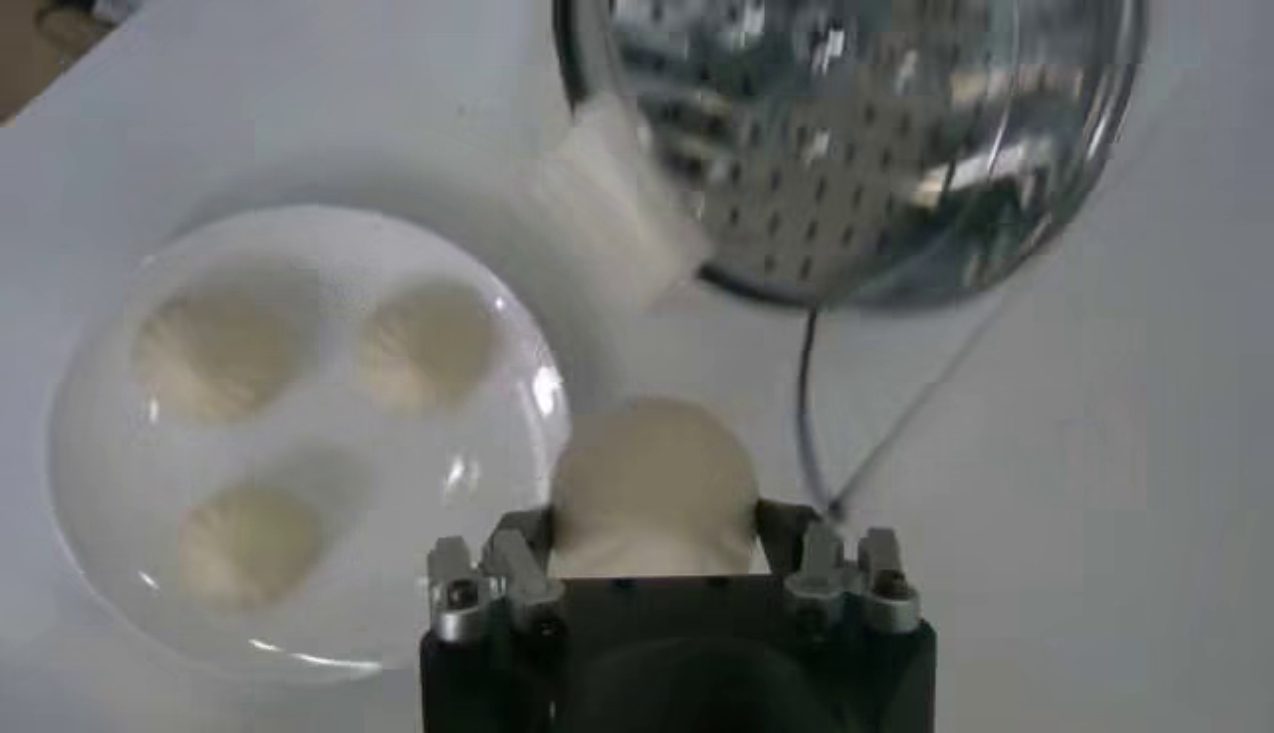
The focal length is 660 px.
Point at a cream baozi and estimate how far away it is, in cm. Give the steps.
Position in the image: (655, 485)
Opposite edges: (556, 487), (757, 487)
Apparent size = 757 − 556 = 201 px
True size ≈ 7.2 cm
Distance = focal length × true size / apparent size = 660 × 7.2 / 201 = 23.6 cm
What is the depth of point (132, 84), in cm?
37.3
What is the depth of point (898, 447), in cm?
56.9
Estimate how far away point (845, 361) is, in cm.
54.8
